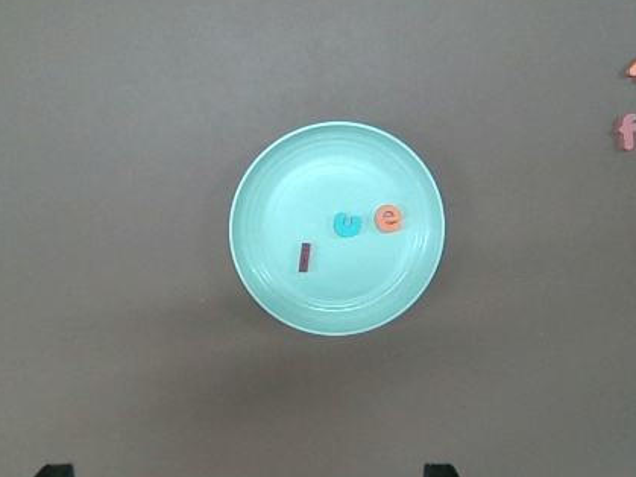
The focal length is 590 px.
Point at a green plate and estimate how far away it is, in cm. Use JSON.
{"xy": [325, 175], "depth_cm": 54.9}
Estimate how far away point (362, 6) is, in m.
0.530
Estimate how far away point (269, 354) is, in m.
0.584
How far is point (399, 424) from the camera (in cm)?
59.8
